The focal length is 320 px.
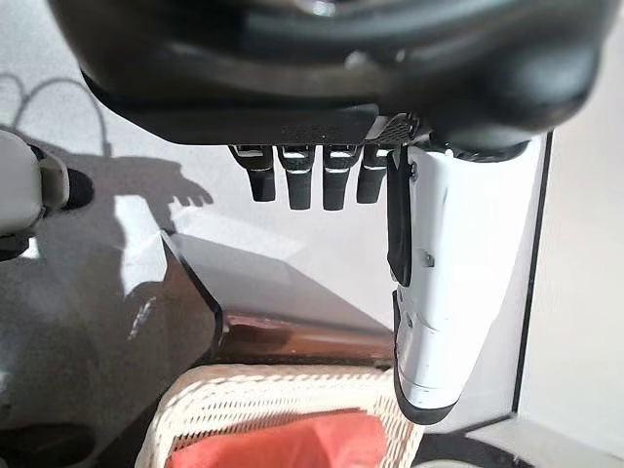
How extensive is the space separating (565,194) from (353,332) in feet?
5.448

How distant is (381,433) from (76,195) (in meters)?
0.552

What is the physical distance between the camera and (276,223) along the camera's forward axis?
0.724 meters

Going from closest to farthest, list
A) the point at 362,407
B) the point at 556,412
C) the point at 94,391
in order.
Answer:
the point at 362,407 → the point at 94,391 → the point at 556,412

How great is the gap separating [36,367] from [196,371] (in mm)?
421

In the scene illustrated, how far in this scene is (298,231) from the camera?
76.4cm

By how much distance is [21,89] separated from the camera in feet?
1.504

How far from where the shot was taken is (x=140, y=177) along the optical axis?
0.554 metres

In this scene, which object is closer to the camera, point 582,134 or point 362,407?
point 362,407

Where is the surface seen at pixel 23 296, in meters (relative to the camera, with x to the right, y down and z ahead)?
(-0.443, 0.101, 0.466)

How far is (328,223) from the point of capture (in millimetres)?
820

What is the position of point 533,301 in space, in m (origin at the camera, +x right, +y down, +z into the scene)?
(1.042, 0.357, 1.544)

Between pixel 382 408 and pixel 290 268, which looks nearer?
pixel 382 408

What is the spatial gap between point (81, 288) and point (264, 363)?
39.2 cm

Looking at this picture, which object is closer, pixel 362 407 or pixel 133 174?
pixel 362 407

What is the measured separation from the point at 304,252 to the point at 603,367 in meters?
1.389

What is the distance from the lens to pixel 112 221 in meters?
0.531

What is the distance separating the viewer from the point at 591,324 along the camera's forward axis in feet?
4.411

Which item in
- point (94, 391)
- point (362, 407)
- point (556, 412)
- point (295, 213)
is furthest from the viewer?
point (556, 412)

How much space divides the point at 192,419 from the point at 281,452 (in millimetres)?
90

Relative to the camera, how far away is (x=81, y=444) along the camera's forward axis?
1.646ft

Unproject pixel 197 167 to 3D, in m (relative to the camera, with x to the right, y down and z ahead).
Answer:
(-0.241, -0.120, 0.614)

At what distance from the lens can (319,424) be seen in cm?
30.0
